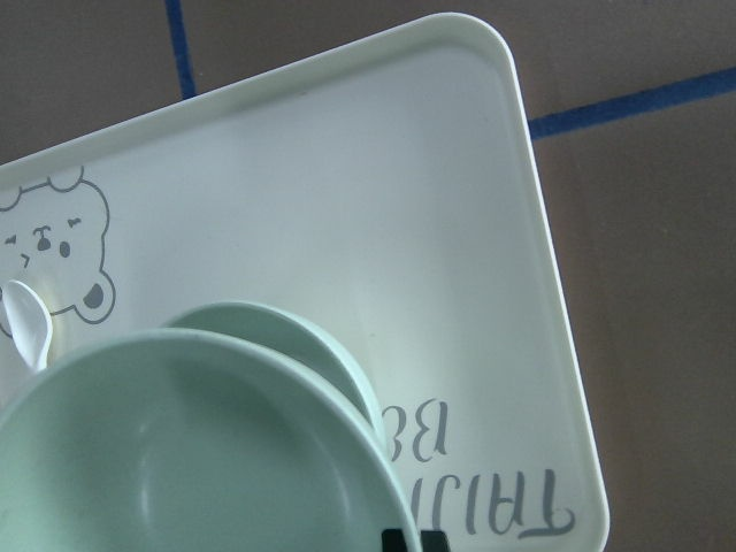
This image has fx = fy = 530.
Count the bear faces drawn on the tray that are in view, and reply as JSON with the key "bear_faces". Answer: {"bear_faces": 1}
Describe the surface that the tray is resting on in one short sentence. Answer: The tray is on a brown surface marked with blue lines.
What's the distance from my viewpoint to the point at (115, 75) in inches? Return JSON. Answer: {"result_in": 12.9}
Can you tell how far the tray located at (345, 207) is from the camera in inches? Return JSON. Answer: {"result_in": 10.9}
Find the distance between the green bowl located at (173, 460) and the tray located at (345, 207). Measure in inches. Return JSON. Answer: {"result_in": 5.7}
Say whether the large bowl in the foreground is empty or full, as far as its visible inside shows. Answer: It looks empty
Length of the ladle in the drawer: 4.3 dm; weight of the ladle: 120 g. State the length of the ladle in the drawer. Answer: 4.3 dm
